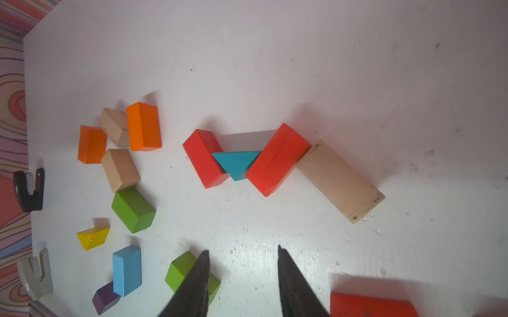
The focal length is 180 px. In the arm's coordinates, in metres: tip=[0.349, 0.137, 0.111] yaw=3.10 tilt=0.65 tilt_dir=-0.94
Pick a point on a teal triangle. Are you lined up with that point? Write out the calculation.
Teal triangle: at (236, 164)
Spot straight below the gripper: (289, 212)
Gap right in the image ~ -0.047 m
Gap up in the image ~ 0.047 m
Image right, in the arm's axes = (cos(yaw), sin(yaw)) = (cos(3.10), sin(3.10)) = (-0.999, 0.042)
Image up, in the arm's axes = (-sin(yaw), cos(yaw)) = (-0.042, -0.999)
Move = gap right * image right + gap up * image up = -0.047 * (-0.999, 0.042) + 0.047 * (-0.042, -0.999) = (0.045, -0.049) m
New position = tip + move = (0.349, 0.137) + (0.045, -0.049) = (0.394, 0.088) m
Distance to move = sqrt(0.045**2 + (-0.049)**2) = 0.067 m
Lined up (within 0.02 m)? 0.067 >= 0.02, so no
